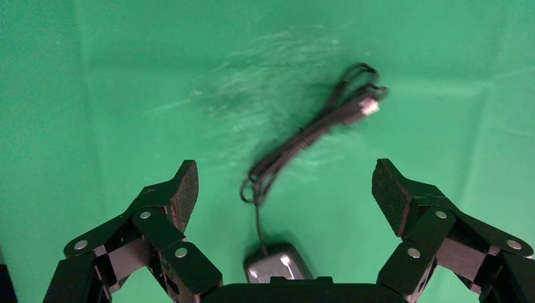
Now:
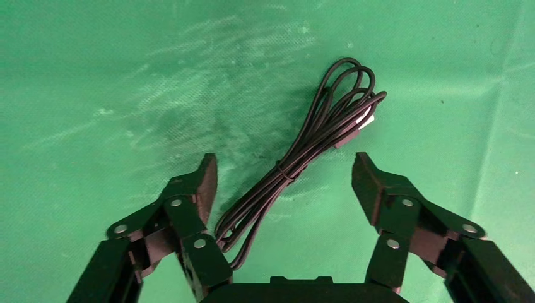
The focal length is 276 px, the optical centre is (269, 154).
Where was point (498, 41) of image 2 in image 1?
[488, 54]
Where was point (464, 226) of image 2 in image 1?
on the gripper
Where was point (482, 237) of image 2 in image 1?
on the gripper
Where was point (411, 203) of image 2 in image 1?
on the gripper
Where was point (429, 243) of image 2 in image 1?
on the gripper
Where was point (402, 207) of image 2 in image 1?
on the gripper
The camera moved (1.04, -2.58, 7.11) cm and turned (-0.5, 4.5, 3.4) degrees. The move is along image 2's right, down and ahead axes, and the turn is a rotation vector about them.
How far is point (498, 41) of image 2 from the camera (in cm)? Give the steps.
Match in image 1: (488, 54)
Lens distortion: small
Corrected for the turn = (488, 54) rotated by (0.5, -4.5, -3.4) degrees = (449, 45)
Disparity in x = 449 - 498 = -49 px
Pixels from centre = 449 - 269 = 180 px
Depth = (focal length * move right - pixels from centre * move ahead) / disparity = (276 * 1.04 - 180 * 7.11) / (-49) = (287.04 - 1279.8) / (-49) = -992.76 / (-49) = 20.3 cm
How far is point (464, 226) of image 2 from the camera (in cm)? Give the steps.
Match in image 1: it moves with the camera, so can't triangulate
Depth by eye ~ 9.8 cm
